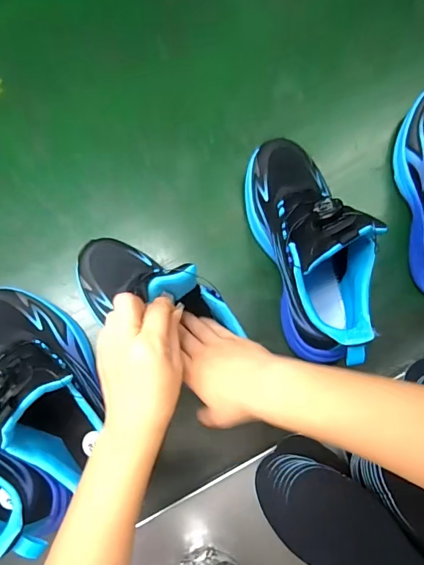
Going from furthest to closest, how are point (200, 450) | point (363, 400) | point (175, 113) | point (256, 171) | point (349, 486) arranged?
point (175, 113) → point (256, 171) → point (200, 450) → point (349, 486) → point (363, 400)

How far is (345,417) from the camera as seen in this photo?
26.9cm

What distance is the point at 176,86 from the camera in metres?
0.56

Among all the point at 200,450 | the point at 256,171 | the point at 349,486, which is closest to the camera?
the point at 349,486

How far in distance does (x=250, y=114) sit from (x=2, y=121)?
0.30 meters

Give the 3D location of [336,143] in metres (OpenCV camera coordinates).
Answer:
(0.152, -0.161, 0.554)

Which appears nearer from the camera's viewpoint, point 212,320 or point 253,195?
point 212,320

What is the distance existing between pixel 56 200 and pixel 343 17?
1.378 feet

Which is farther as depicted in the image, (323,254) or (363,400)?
(323,254)

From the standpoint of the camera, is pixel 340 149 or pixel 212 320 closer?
pixel 212 320

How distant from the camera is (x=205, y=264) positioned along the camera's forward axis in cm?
50.7

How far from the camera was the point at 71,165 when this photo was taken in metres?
0.52

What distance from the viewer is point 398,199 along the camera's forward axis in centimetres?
53.7

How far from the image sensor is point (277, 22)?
584 millimetres

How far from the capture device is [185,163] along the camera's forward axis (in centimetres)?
53.4

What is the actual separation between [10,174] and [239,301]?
0.31 m

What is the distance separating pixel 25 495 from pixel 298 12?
63.8cm

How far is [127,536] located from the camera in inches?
10.37

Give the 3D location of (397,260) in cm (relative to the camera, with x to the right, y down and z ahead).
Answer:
(21.9, -2.0, 51.1)

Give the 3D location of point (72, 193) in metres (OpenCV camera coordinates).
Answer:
(-0.165, -0.099, 0.513)

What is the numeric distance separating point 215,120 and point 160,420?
1.272 feet

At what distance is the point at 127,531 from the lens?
26.4 centimetres

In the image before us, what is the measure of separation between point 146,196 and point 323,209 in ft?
0.76
